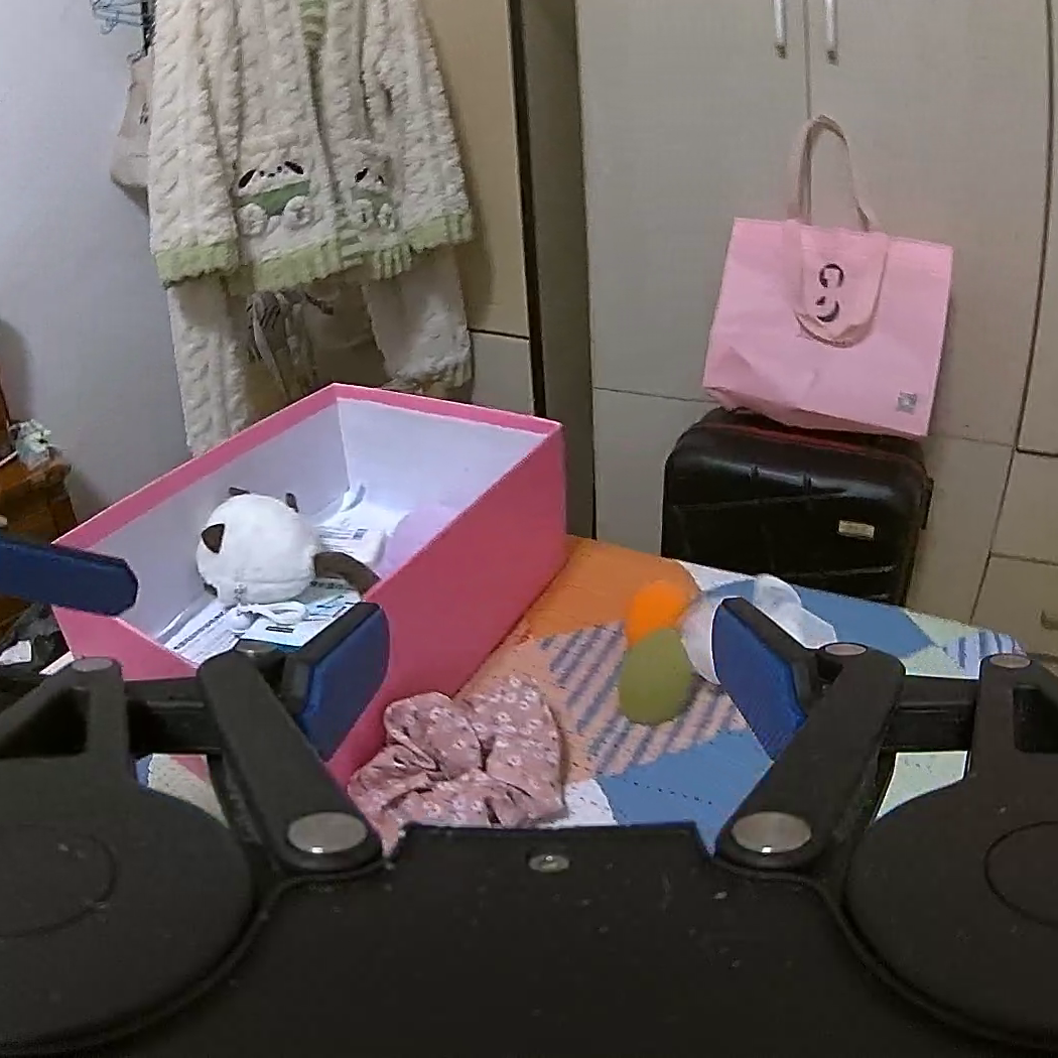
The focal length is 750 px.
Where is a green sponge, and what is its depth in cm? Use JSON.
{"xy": [657, 673], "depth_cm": 38.8}
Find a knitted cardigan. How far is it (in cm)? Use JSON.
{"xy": [304, 150], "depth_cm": 104.0}
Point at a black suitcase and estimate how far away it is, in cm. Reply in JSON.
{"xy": [824, 510], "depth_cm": 91.4}
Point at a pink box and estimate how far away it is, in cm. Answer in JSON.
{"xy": [433, 454], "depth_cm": 55.5}
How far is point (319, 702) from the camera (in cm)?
10.3
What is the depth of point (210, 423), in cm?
112.0
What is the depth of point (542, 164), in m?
1.316
